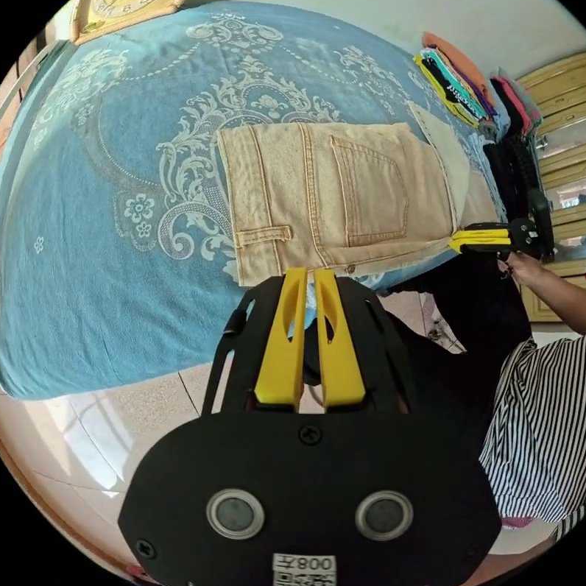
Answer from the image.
<question>Distance of the surface at (149,184) from the lens? Report lengths in centimeters. Digits only.</question>
<answer>26.9</answer>
<question>which one is more distant the surface at (413,143) or the surface at (190,361)</question>
<answer>surface at (413,143)</answer>
<question>Compare the surface at (333,242) with the surface at (350,99): which one is closer to the camera?</question>
<answer>surface at (333,242)</answer>
<question>At what distance from the camera does the surface at (394,259) appear? Report lengths in centimeters. Digits only.</question>
<answer>39.4</answer>
<question>How much distance separates the camera from the surface at (425,168)? Report lengths in centimeters. Digits only.</question>
<answer>47.2</answer>
<question>The surface at (350,99) and the surface at (425,168): distance? Report lengths in centimeters. Digits only.</question>
<answer>31.0</answer>
